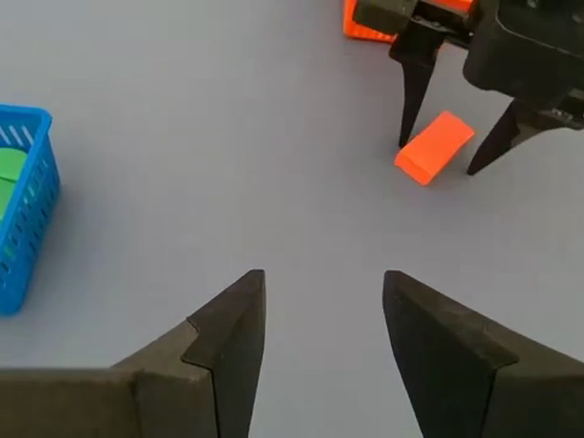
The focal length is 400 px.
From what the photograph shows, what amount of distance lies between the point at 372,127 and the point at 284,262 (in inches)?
5.26

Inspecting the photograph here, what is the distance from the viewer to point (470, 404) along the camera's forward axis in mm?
64

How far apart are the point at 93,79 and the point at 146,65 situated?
0.137 feet

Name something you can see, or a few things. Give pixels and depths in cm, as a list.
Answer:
- orange-red block (434, 147): 28.4 cm

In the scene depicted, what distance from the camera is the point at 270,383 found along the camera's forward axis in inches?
8.48

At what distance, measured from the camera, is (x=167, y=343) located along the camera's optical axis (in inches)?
2.58

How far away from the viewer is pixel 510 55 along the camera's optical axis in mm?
173

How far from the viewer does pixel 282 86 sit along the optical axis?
0.316 m

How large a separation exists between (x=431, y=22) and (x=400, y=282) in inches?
7.95

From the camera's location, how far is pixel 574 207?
0.296m

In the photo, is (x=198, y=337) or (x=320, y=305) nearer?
(x=198, y=337)

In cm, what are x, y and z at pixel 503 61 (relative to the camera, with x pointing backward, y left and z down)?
(-17.6, -9.4, -7.0)

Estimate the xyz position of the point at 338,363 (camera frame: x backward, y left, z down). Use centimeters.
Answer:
(-22.5, -2.7, 8.2)

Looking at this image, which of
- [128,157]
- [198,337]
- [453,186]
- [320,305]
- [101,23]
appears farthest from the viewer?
[101,23]

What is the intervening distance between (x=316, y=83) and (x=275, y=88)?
1.37 inches

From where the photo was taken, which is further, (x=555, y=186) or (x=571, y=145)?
(x=571, y=145)

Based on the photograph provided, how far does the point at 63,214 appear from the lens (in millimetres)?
245

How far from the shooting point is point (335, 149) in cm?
29.4
